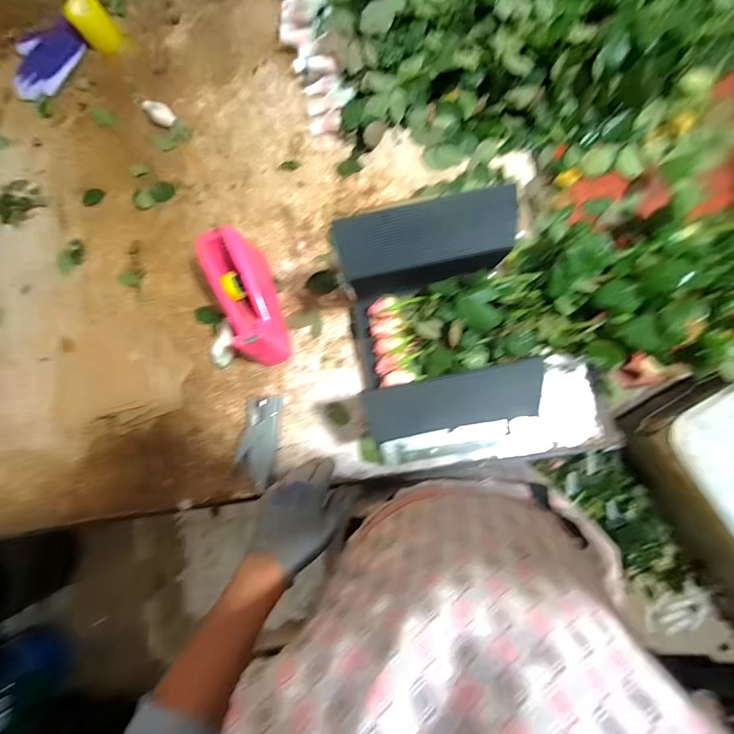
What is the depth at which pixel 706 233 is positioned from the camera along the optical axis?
49.8cm

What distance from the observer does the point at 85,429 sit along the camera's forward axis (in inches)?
23.29

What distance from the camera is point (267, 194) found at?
63.2 centimetres

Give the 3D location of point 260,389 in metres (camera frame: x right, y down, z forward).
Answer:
(-0.179, 0.037, 0.594)

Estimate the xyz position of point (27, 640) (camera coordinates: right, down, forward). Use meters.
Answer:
(-1.225, 0.987, 1.279)

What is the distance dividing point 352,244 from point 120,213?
520 millimetres

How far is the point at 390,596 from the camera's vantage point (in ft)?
0.85

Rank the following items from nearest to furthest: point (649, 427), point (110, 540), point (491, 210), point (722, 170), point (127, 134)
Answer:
point (491, 210), point (722, 170), point (127, 134), point (649, 427), point (110, 540)

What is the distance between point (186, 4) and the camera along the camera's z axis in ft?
2.24

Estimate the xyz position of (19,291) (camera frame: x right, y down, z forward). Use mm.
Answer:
(-635, -139, 649)

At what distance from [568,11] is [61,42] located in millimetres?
917

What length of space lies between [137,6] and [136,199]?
0.40 m

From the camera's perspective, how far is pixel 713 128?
1.924 ft

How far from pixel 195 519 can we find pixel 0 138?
1038mm

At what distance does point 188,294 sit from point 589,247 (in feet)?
2.06

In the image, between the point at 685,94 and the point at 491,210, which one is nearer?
the point at 491,210

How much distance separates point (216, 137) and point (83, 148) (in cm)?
26.5

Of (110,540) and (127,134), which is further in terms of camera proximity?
(110,540)

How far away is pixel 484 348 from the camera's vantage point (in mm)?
522

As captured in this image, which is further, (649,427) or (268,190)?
(649,427)

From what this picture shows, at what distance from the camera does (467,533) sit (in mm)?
312

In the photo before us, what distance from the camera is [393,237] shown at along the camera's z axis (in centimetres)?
40.2

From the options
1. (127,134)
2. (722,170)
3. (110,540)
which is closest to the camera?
(722,170)
